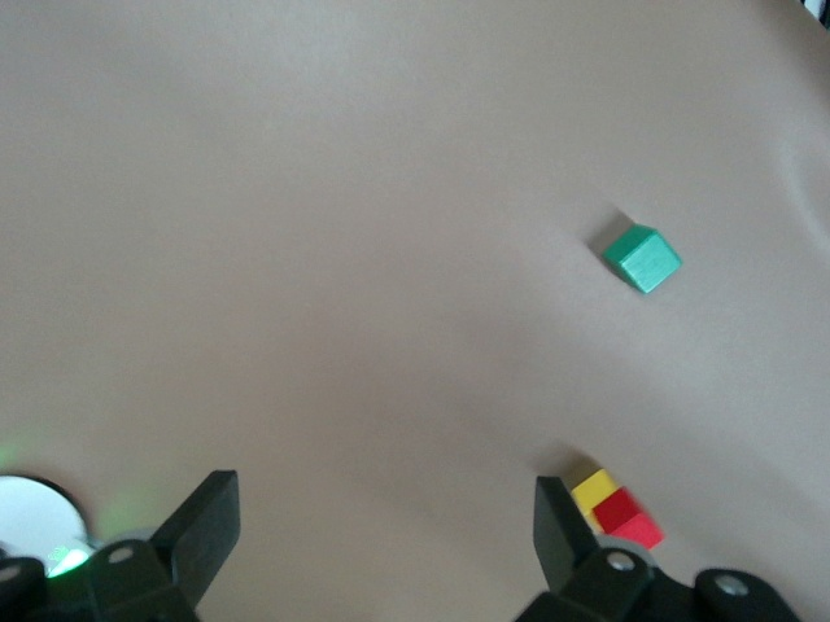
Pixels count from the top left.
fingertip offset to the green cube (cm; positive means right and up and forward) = (+23.7, +8.9, +35.1)
